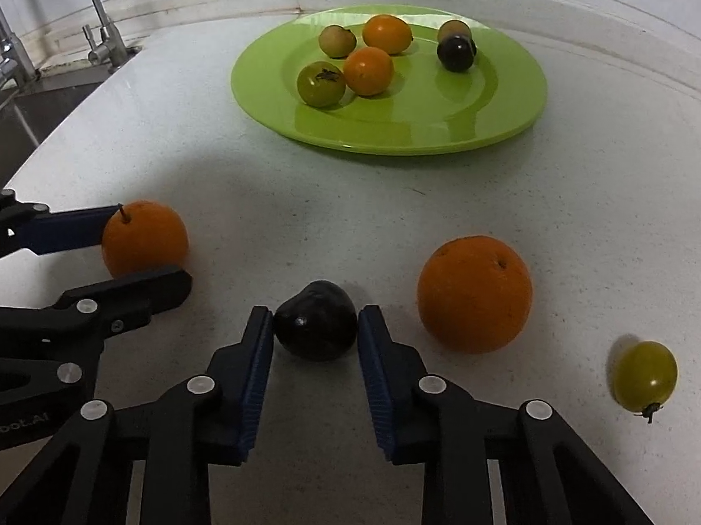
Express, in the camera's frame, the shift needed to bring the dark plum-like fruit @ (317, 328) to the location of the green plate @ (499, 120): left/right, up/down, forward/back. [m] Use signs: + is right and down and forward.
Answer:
[+0.099, -0.087, +0.062]
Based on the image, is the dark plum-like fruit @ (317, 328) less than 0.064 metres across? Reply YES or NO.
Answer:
YES
